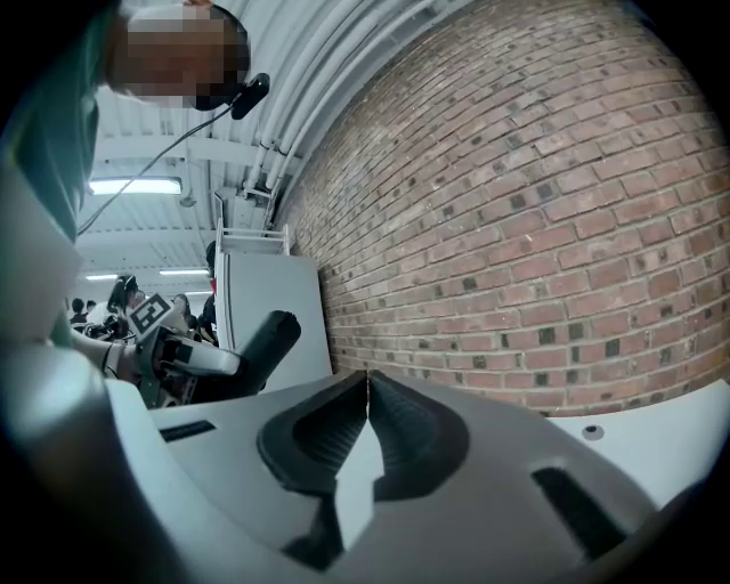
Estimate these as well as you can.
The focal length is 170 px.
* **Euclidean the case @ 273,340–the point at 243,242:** 60.5 inches
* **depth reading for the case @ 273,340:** 6.9 inches
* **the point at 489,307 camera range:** 16.2 inches
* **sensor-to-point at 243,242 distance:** 50.7 inches
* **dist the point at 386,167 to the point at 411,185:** 7.4 inches
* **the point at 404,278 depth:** 24.9 inches
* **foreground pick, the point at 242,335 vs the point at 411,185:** the point at 411,185
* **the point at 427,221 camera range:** 21.4 inches
